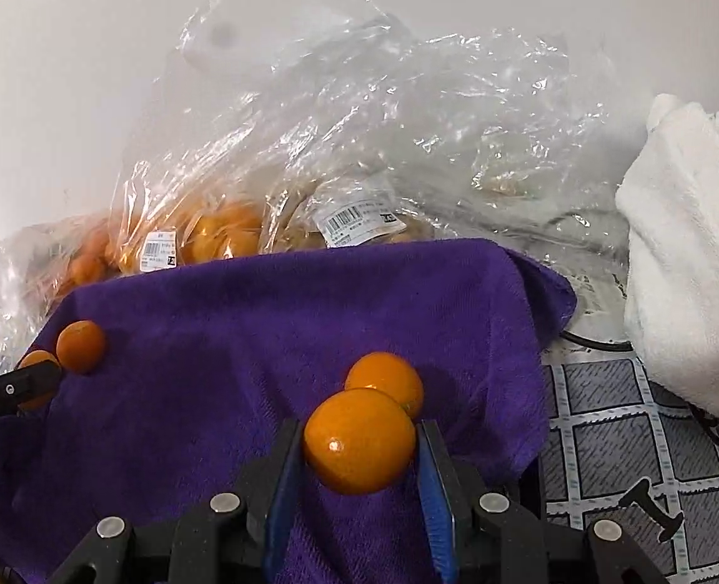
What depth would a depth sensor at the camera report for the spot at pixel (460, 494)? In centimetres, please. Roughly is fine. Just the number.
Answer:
8
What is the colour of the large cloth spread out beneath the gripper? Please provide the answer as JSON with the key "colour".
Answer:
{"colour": "purple"}
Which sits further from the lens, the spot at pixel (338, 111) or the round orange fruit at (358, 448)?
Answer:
spot at pixel (338, 111)
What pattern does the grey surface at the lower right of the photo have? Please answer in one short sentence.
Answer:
It has a grid of dark grey blocks separated by pale lines.
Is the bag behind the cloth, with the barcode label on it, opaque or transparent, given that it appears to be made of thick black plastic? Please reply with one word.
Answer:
Transparent
